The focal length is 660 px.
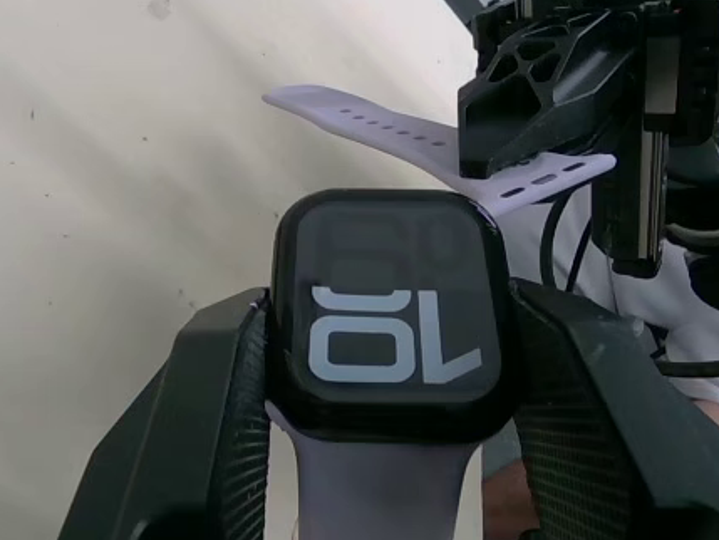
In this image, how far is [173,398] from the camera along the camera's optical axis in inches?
2.73

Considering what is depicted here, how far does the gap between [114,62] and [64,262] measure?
0.260ft

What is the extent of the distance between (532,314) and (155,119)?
0.503 ft

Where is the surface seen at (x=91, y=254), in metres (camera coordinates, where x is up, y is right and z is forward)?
(0.004, -0.067, 0.161)

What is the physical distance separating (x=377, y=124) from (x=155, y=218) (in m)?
0.071

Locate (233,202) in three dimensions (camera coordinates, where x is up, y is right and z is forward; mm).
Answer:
(22, -42, 214)

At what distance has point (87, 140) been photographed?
0.178 metres

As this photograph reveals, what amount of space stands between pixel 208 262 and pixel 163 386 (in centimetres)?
12.4

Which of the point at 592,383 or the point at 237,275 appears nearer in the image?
the point at 592,383

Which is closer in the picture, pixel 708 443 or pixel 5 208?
pixel 708 443

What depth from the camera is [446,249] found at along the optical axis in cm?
10.2

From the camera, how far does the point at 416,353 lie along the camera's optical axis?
9.0 cm

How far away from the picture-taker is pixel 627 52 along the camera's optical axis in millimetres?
153

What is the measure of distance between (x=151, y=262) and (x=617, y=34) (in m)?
0.130

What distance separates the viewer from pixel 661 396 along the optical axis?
6.7 centimetres

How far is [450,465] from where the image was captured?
3.50 inches

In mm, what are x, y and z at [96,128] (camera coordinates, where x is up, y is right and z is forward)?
(40, -75, 182)

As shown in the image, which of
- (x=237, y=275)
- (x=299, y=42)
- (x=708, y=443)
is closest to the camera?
(x=708, y=443)

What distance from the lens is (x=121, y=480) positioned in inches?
2.43

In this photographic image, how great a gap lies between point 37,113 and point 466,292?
0.132m

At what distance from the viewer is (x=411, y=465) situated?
8.9 centimetres

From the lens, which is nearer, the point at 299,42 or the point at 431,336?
the point at 431,336

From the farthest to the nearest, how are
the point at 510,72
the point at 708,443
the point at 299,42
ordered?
the point at 299,42 → the point at 510,72 → the point at 708,443
